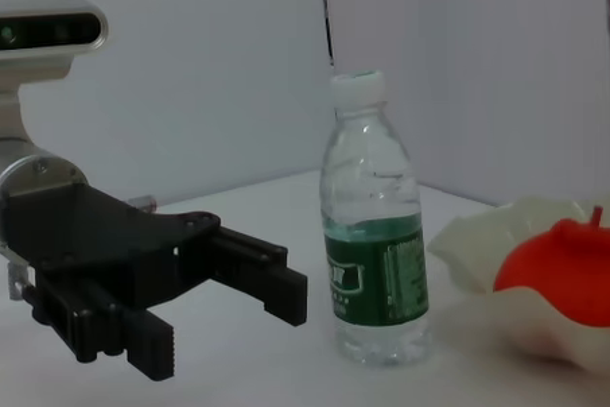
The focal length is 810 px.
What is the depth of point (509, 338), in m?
0.487
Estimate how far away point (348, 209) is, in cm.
48.3
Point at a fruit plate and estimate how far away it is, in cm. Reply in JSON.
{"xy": [474, 245], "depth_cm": 56.0}
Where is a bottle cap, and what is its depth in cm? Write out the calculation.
Location: (361, 90)
Edges: (333, 94), (384, 87)
Size in pixels = sqrt((384 - 333)^2 + (94 - 87)^2) = 51 px
True size: about 2.9 cm
Distance from the camera = focal length * true size / size in pixels = 810 * 2.9 / 51 = 46.1 cm
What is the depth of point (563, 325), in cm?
42.7
